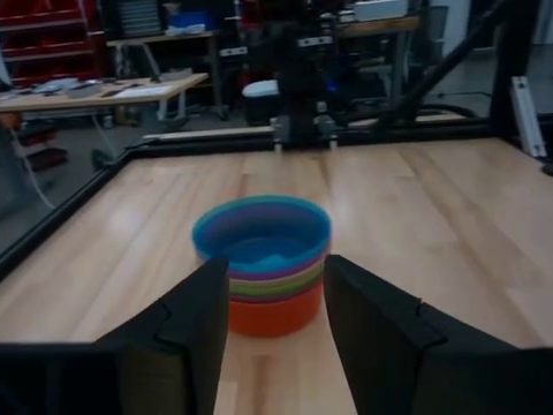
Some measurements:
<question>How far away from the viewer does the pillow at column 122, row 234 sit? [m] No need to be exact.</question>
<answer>The camera can't see the pillow from here.</answer>
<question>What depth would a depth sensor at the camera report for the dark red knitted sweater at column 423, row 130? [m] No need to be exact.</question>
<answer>I'd need a view that shows the dark red knitted sweater, and this one doesn't.</answer>
